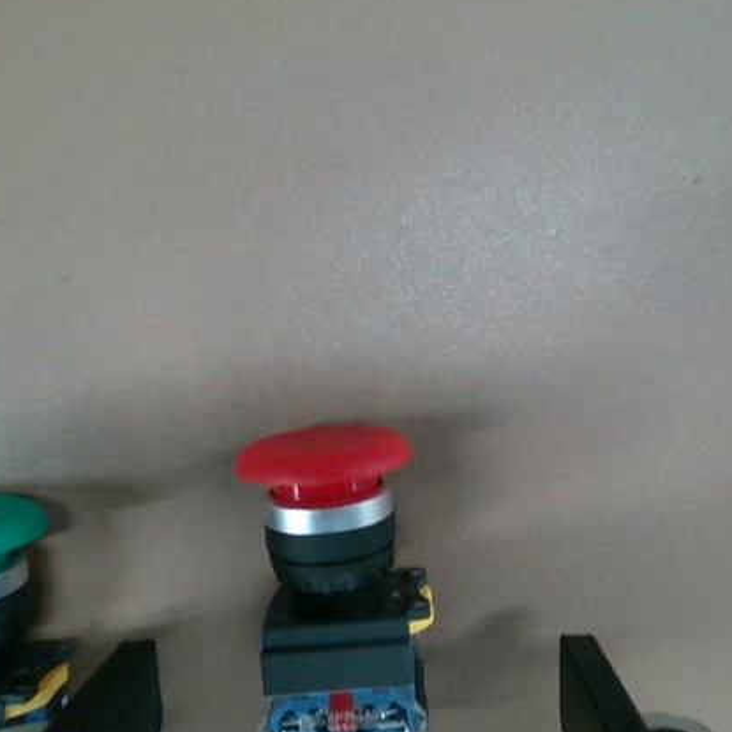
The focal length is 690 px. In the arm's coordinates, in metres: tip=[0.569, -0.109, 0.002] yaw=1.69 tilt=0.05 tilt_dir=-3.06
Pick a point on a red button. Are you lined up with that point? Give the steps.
Red button: pixel (323, 464)
Where the gripper would land: (359, 649)
Gap right in the picture ≈ -0.007 m
Gap up in the picture ≈ 0.046 m
Picture right, in the arm's axes = (cos(yaw), sin(yaw)) = (cos(1.69), sin(1.69)) = (-0.119, 0.993)
Picture up, in the arm's axes = (-sin(yaw), cos(yaw)) = (-0.993, -0.119)
Move = gap right * picture right + gap up * picture up = -0.007 * (-0.119, 0.993) + 0.046 * (-0.993, -0.119) = (-0.045, -0.012) m
Goal = tip + move = (0.569, -0.109) + (-0.045, -0.012) = (0.524, -0.121) m
Distance to move = sqrt((-0.045)^2 + (-0.012)^2) = 0.047 m
Lined up (within 0.02 m)? 0.047 >= 0.02, so no
